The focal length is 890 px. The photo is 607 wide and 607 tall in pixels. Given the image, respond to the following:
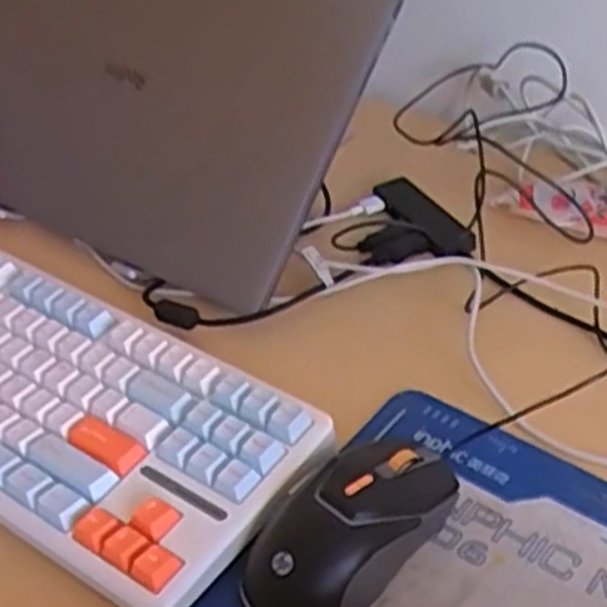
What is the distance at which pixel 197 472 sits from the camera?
440mm

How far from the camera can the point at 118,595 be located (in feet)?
1.324

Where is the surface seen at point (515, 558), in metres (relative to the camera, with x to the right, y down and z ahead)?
(0.102, 0.123, 0.413)

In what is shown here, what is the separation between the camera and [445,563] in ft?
1.363

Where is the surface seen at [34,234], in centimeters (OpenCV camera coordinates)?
(-19.6, -4.9, 68.5)

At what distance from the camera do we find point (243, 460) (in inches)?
17.30

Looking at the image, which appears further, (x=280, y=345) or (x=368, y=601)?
(x=280, y=345)

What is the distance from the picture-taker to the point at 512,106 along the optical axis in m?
0.704

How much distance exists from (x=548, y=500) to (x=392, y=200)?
309mm

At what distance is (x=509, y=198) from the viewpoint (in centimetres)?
64.5

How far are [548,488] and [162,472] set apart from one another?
0.651 feet

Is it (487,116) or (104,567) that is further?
(487,116)

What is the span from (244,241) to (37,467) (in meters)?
0.562

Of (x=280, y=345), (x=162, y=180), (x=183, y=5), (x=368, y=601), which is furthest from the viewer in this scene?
(x=162, y=180)

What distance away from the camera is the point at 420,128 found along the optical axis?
73.3cm

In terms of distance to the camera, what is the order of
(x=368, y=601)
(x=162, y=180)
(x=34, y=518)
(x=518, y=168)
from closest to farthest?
(x=368, y=601) → (x=34, y=518) → (x=518, y=168) → (x=162, y=180)

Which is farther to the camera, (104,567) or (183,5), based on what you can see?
(183,5)

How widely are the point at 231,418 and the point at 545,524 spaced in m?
0.168

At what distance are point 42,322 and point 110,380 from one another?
0.228 ft

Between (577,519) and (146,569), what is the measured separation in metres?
0.210

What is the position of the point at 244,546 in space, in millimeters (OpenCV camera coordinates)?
(-28, 116, 417)

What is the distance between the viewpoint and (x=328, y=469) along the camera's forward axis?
0.430m

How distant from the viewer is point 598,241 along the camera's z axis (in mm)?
616
